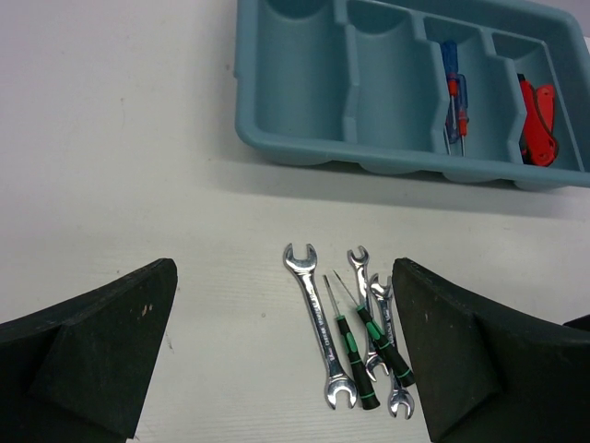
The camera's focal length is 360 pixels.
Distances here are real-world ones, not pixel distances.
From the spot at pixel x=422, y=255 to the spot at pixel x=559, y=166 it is 0.267 meters.
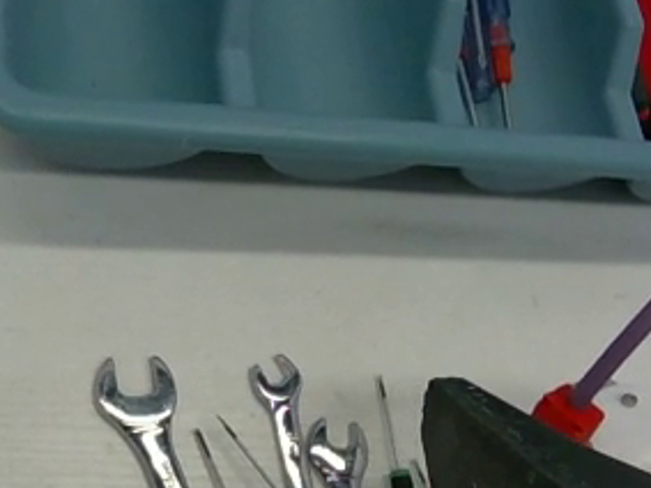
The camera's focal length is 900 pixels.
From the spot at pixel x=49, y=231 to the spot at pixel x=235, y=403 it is 0.122 meters.
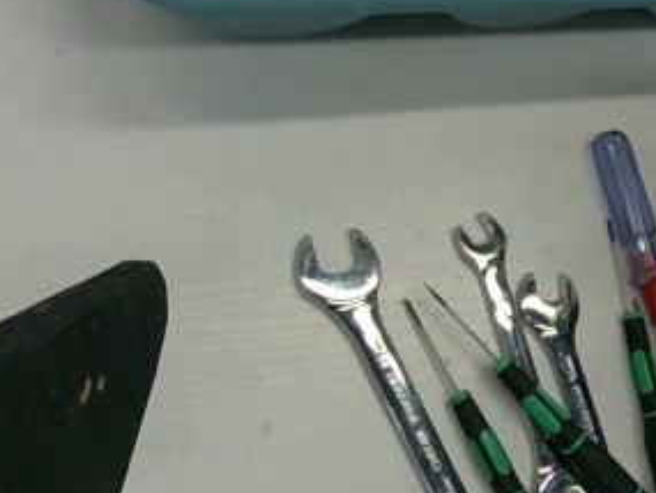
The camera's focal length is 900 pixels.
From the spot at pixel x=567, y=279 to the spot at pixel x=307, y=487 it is 0.156 meters.
